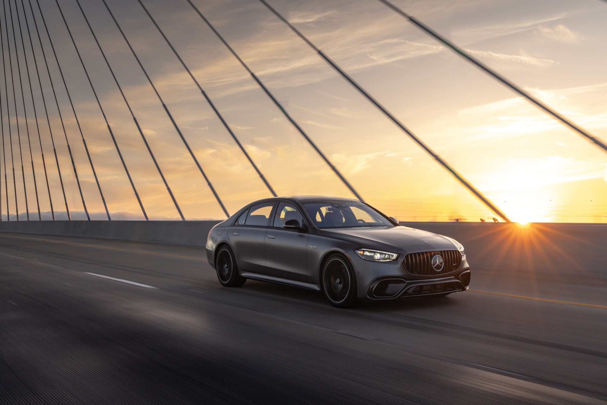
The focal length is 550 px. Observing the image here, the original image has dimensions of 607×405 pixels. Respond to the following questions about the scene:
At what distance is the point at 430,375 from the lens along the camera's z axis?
4.25 meters

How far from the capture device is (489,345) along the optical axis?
5145mm

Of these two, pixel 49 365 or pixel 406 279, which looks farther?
pixel 406 279

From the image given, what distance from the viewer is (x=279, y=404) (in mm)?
3666

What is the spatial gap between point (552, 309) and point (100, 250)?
50.1 feet

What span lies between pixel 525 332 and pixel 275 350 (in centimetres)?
264

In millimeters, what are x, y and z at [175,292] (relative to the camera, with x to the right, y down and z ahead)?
(-2030, 1429, 8758)

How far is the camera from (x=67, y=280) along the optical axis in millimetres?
10391

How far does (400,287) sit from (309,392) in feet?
10.2

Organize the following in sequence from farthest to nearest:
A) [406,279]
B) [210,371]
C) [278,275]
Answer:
[278,275] → [406,279] → [210,371]

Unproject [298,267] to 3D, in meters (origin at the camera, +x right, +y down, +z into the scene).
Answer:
(-0.07, 0.92, 7.78)

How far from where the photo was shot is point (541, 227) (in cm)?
1112

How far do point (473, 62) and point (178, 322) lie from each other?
9.52 meters

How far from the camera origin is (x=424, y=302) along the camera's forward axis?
7.53 meters

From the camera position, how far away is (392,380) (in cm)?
412

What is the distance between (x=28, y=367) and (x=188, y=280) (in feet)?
18.6

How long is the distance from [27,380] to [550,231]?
976 centimetres

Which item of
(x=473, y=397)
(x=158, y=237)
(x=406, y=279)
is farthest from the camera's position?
(x=158, y=237)

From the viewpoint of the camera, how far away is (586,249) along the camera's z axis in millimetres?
10406

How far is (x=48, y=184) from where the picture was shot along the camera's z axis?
38.6 metres

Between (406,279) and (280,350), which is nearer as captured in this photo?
(280,350)

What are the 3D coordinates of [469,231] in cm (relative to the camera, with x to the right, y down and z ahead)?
(380, 67, 1255)
